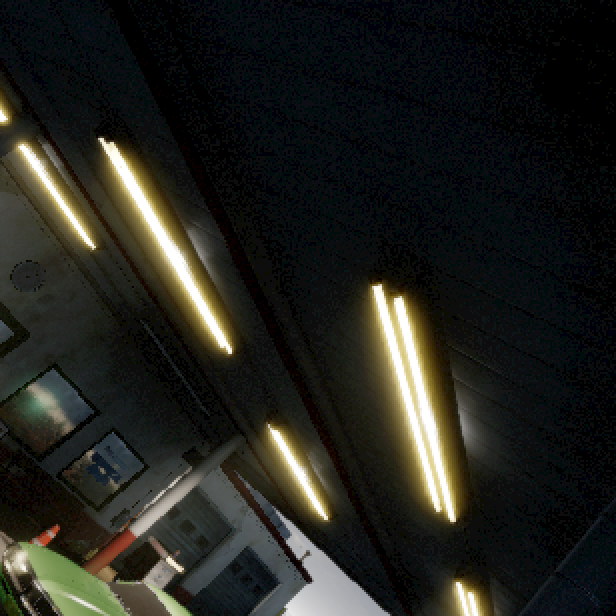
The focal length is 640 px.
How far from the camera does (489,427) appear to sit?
4283 millimetres

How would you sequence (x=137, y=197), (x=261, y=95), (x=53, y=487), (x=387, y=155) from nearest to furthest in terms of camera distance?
(x=387, y=155) < (x=261, y=95) < (x=137, y=197) < (x=53, y=487)

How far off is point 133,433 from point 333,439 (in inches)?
365

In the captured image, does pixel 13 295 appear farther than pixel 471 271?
Yes

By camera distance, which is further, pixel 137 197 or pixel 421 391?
pixel 137 197

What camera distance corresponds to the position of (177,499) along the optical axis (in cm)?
1119

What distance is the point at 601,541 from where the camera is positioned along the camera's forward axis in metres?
2.66

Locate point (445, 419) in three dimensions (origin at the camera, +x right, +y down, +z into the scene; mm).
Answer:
(1011, 825, 4565)

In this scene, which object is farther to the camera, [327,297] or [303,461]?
[303,461]

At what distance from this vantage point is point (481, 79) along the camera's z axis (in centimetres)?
252

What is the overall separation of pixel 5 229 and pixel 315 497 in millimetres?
7000

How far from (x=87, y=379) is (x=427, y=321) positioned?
37.1 ft

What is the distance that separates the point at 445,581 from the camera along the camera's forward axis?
8172mm

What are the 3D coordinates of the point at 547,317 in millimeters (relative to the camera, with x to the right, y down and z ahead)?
(1173, 52, 3064)

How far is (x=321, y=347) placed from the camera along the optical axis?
5910 millimetres

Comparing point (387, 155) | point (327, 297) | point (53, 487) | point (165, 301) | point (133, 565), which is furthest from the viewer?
point (53, 487)

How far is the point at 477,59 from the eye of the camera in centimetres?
248

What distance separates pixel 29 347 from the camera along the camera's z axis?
1269 cm

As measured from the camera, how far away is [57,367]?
43.3 feet

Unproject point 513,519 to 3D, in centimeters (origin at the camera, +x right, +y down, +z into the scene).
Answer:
(169, 174, 499)

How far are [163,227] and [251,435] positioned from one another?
5819 millimetres

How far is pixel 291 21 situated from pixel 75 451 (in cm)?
1290

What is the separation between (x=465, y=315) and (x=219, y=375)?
24.6ft
